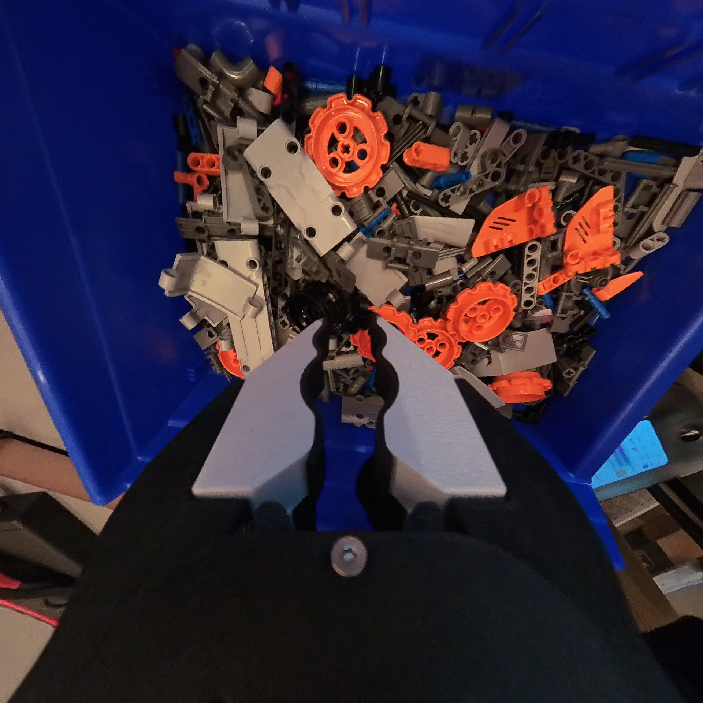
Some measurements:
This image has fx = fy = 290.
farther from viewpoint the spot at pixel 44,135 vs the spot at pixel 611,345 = the spot at pixel 611,345
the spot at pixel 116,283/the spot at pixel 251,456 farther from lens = the spot at pixel 116,283
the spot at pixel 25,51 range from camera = 8.5 cm
